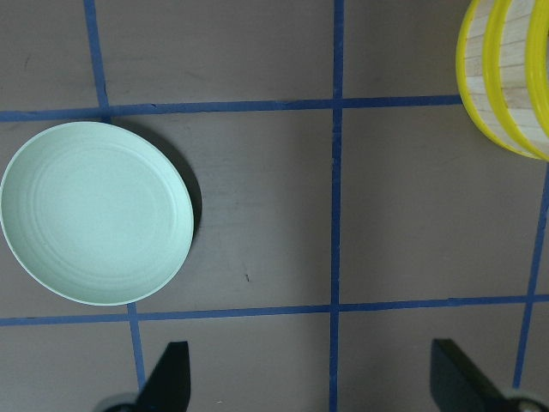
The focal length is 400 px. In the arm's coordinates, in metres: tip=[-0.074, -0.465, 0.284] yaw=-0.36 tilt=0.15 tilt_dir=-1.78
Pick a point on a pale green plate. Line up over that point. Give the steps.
Pale green plate: pixel (96, 209)
Where the gripper would land: (281, 193)
Gap right in the image ≈ -0.200 m
Gap up in the image ≈ -0.013 m
Image right, in the arm's axes = (cos(yaw), sin(yaw)) = (cos(-0.36), sin(-0.36)) = (0.936, -0.352)
Image up, in the arm's axes = (-sin(yaw), cos(yaw)) = (0.352, 0.936)
Move = gap right × image right + gap up × image up = -0.200 × (0.936, -0.352) + (-0.013) × (0.352, 0.936) = (-0.192, 0.058) m
New position = tip + move = (-0.074, -0.465) + (-0.192, 0.058) = (-0.266, -0.407) m
Distance to move = √((-0.192)² + 0.058²) = 0.201 m
Lined up already (within 0.02 m)? 0.201 ≥ 0.02, so no
